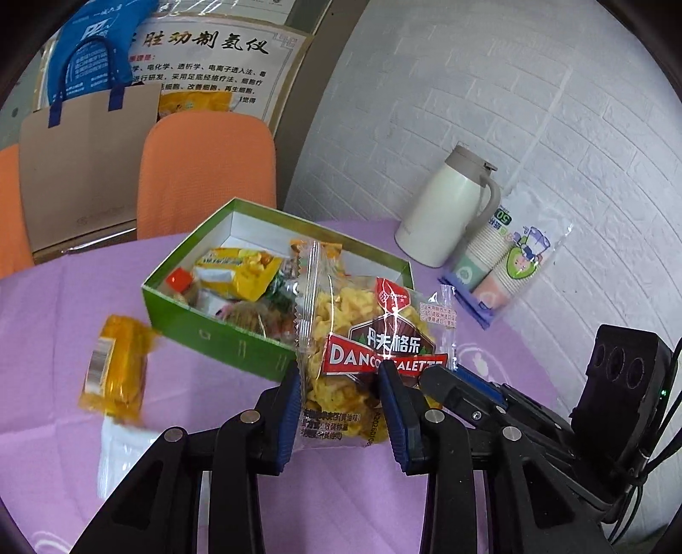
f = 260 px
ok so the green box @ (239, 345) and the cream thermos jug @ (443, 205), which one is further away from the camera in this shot cream thermos jug
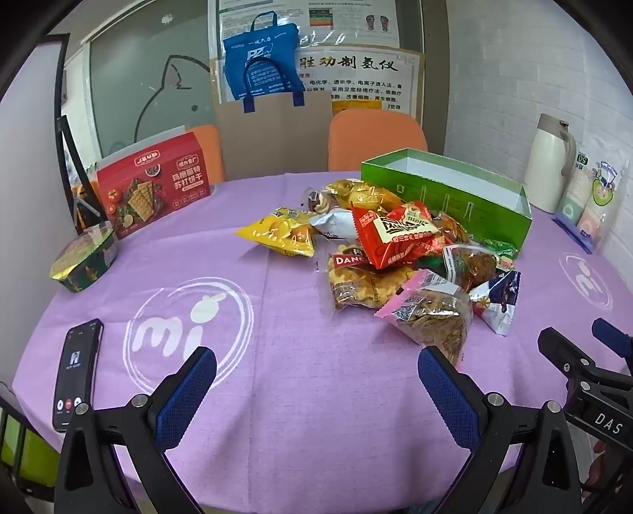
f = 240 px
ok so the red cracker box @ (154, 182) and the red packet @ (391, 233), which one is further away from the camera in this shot red cracker box
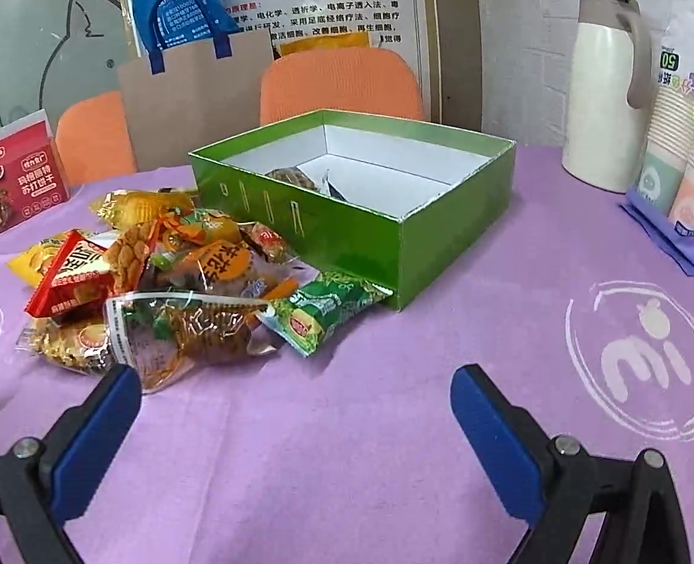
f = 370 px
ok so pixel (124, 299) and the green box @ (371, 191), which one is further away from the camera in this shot green box @ (371, 191)
